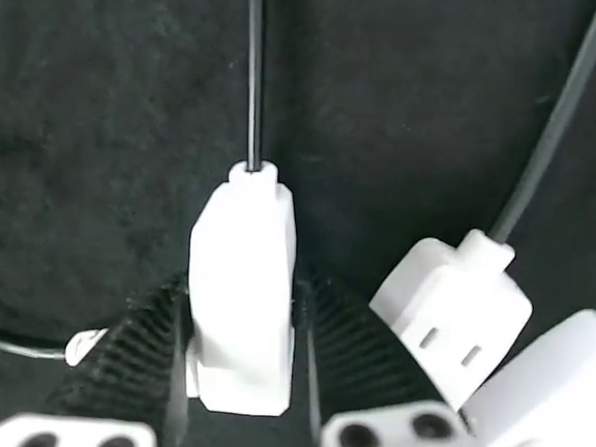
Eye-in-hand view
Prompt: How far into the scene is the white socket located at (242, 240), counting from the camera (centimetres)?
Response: about 10.0 centimetres

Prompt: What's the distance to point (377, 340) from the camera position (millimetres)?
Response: about 99 millimetres

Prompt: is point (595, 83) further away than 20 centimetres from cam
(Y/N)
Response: N

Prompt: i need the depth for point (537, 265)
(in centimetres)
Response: about 12.4 centimetres

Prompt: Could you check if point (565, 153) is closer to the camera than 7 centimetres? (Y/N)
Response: N

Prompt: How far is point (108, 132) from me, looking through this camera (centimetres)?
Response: about 10.7 centimetres

